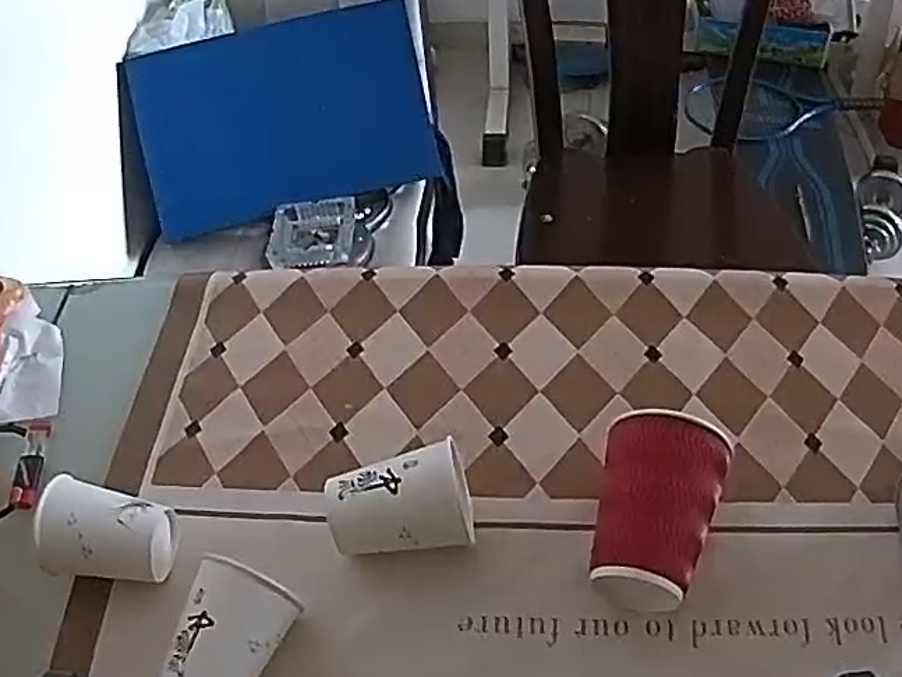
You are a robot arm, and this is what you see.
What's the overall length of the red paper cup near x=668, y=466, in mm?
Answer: 127 mm
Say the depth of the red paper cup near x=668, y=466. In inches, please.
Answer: 21 in
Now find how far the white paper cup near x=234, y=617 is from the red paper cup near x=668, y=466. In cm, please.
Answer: 28 cm
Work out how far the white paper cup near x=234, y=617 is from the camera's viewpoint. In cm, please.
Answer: 50 cm
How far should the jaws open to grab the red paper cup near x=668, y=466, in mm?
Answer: 75 mm
